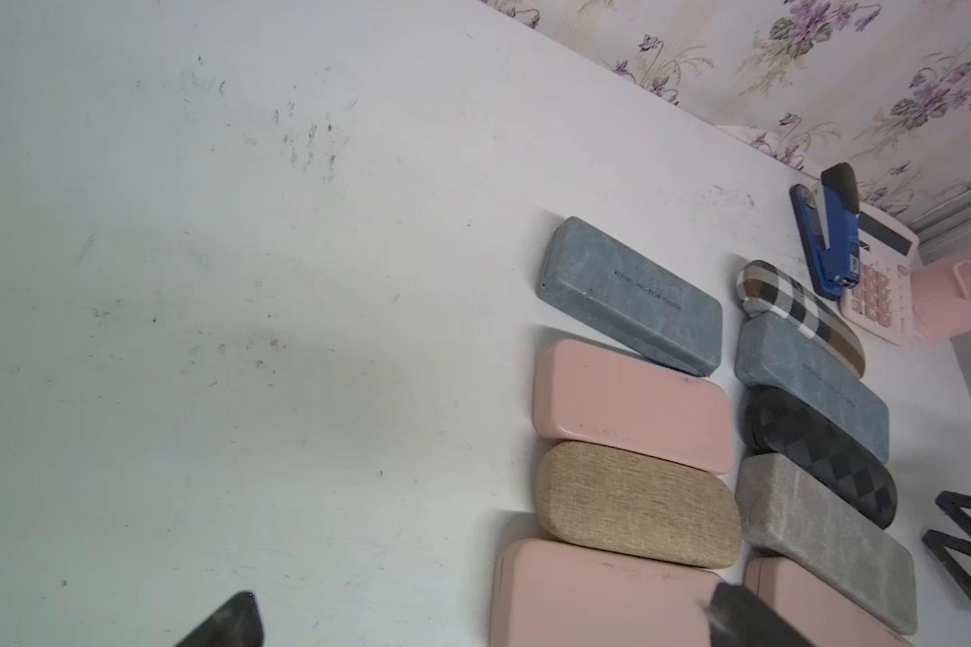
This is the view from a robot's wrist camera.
Operator: For the tan woven case located at column 616, row 500, is its width over 10 centimetres?
Robot: no
Operator: With the gripper opened to 3.1 centimetres, will the pink case located at column 611, row 400 fit between the fingers?
Robot: no
Operator: the tan woven case located at column 616, row 500 vs the blue stapler located at column 824, row 207, which is further away
Tell me briefly.
Robot: The more distant is the blue stapler.
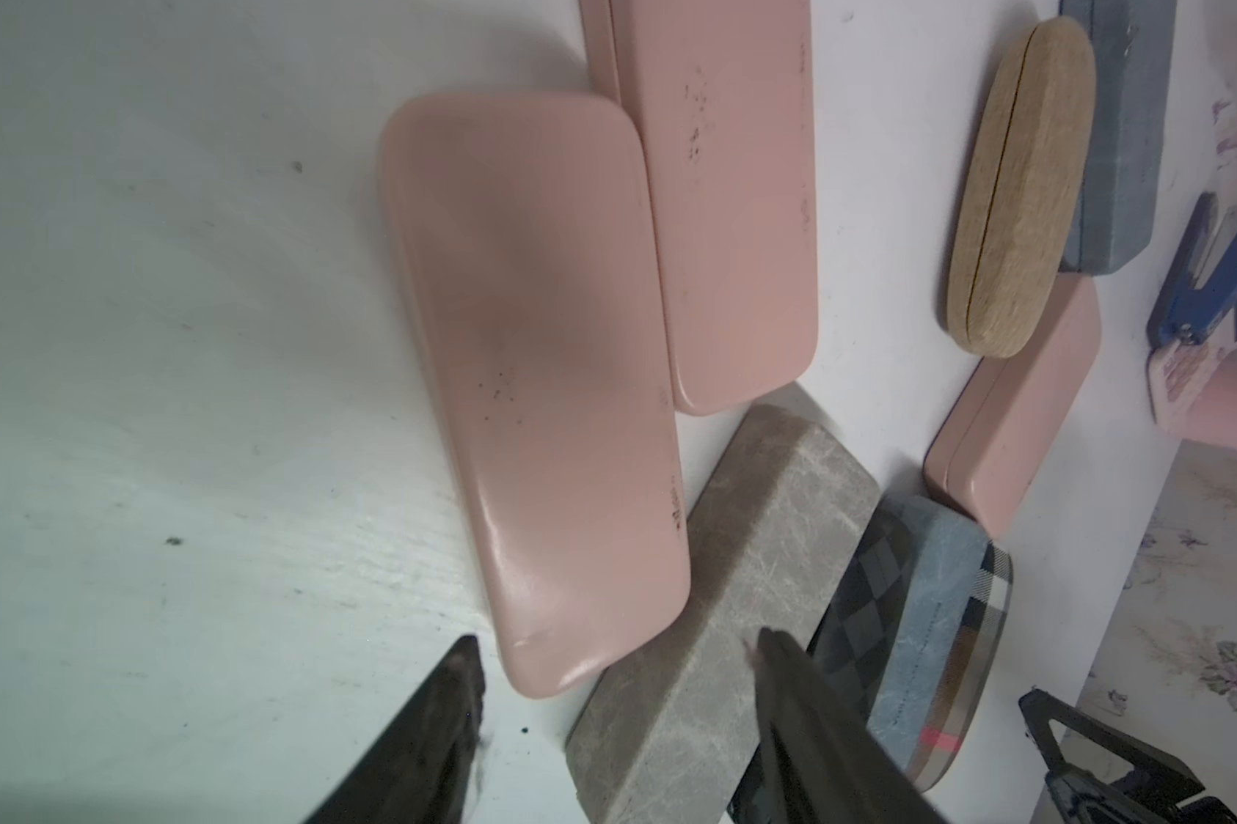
Operator: the pink case located at column 511, row 177 vs the blue-grey case located at column 1117, row 4, which is further away
Tell me briefly.
Robot: The more distant is the blue-grey case.
